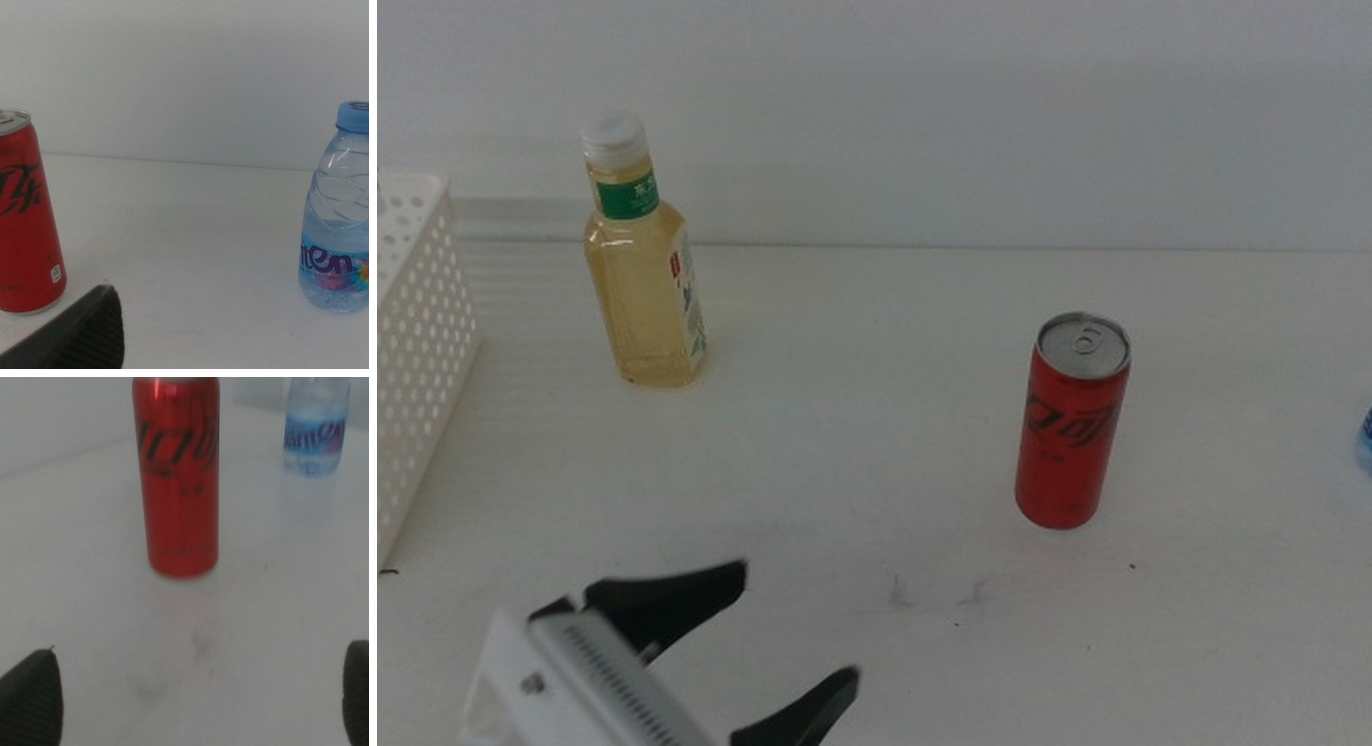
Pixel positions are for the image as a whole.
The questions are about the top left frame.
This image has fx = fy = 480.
Relative to the end effector, the can located at (6, 214) falls on the left.
In the gripper's forward direction, the gap from the tips to the can located at (6, 214) measures 8.0 inches.
